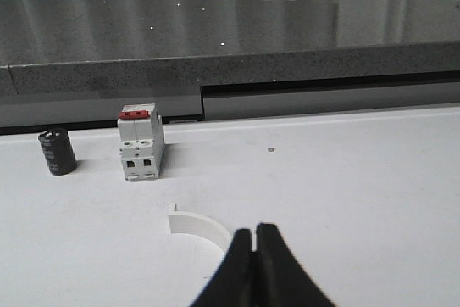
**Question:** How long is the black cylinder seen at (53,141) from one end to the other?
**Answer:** Best guess, 5.2cm.

